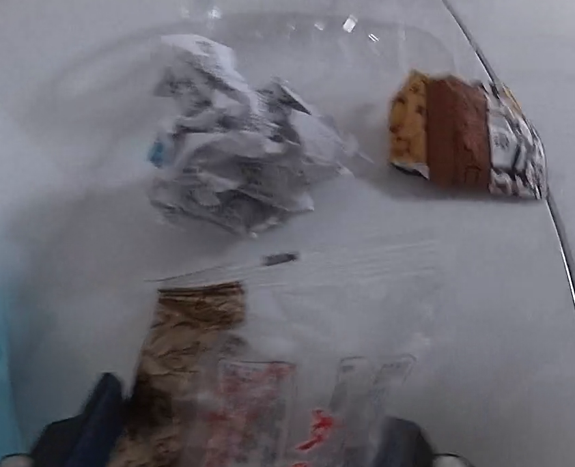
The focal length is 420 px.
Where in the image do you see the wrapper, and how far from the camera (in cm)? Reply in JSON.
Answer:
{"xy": [272, 441], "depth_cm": 10.3}

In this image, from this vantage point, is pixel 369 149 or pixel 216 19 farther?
pixel 216 19

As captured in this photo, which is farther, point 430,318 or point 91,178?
point 91,178

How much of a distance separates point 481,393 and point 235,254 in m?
0.096

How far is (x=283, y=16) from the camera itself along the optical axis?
0.639 ft

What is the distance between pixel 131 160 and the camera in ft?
0.539

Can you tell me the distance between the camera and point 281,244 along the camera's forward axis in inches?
5.65

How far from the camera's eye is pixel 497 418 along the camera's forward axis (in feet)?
0.376

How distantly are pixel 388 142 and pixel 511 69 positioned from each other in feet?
0.280

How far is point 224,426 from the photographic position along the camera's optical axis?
0.324ft

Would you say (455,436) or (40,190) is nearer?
(455,436)

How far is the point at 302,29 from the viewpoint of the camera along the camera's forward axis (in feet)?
0.619

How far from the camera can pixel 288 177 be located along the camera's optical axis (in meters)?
0.111

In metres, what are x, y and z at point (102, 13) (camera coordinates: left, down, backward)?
(0.107, -0.140, -0.216)

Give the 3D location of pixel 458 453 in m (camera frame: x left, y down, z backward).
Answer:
(-0.056, 0.066, -0.111)

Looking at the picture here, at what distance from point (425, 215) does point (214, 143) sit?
0.262 feet

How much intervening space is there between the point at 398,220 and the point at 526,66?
11.8cm

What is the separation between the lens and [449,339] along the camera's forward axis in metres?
0.126
